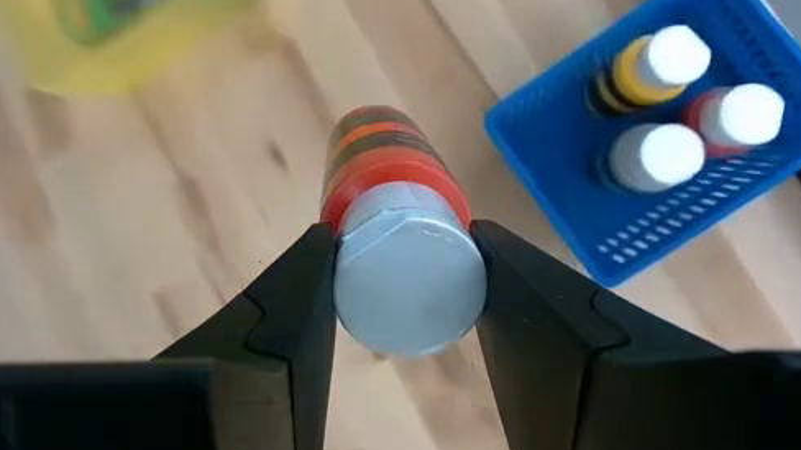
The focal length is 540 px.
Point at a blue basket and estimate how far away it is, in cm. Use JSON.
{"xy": [622, 229], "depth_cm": 32.6}
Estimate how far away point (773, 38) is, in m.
0.277
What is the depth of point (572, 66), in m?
0.294
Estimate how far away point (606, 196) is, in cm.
33.2
